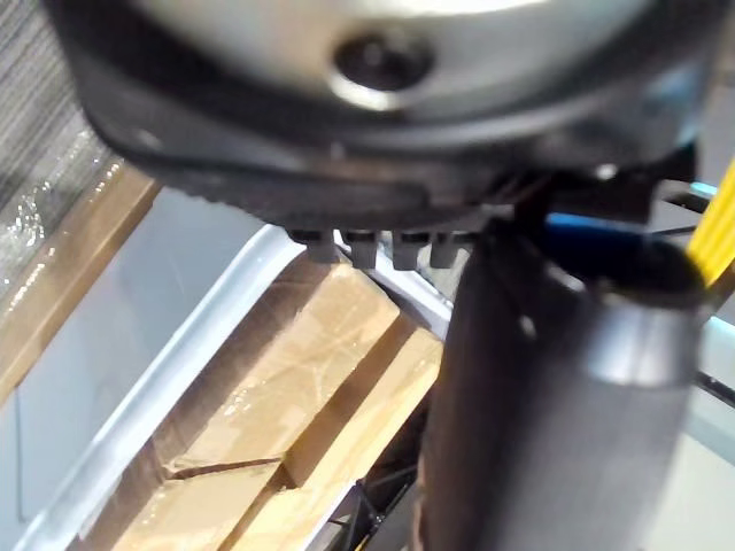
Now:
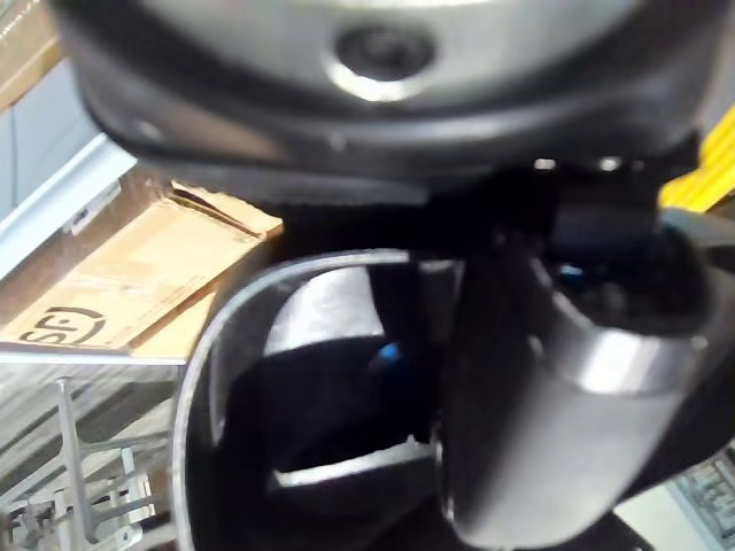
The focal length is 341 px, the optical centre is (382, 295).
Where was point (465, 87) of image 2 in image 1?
moved
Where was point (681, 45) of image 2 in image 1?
on the gripper
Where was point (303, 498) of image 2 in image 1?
out of view
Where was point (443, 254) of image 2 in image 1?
moved
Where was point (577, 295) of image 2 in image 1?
on the gripper
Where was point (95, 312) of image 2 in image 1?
out of view
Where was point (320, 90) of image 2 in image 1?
moved
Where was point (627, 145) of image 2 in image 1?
on the gripper
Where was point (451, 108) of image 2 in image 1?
moved
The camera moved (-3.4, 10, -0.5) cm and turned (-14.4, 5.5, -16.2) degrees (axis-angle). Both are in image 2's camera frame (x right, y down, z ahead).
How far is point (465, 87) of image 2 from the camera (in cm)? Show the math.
Same point in image 1: it moved, so can't triangulate
Estimated depth ≈ 4.4 cm
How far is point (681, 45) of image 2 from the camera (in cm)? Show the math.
Same point in image 1: it moves with the camera, so can't triangulate
Estimated depth ≈ 4.0 cm
